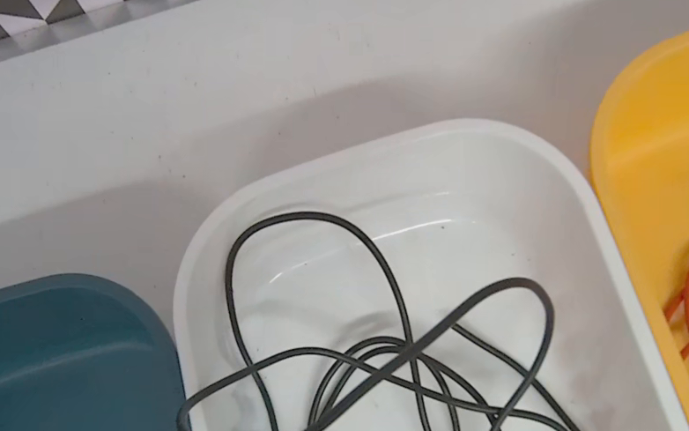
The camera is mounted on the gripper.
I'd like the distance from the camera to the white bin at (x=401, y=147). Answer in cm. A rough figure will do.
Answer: 26 centimetres from the camera.
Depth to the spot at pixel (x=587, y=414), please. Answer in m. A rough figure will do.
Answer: Somewhere near 0.25 metres.
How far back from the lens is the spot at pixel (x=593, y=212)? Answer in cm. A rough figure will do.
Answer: Looks like 24 centimetres.
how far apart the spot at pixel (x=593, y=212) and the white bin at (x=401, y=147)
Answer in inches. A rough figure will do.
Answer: Straight line: 3 inches.
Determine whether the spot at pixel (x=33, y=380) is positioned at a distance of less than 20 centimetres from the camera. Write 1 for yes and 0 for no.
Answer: 0
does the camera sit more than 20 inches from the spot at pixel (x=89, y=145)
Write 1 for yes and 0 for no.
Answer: 0
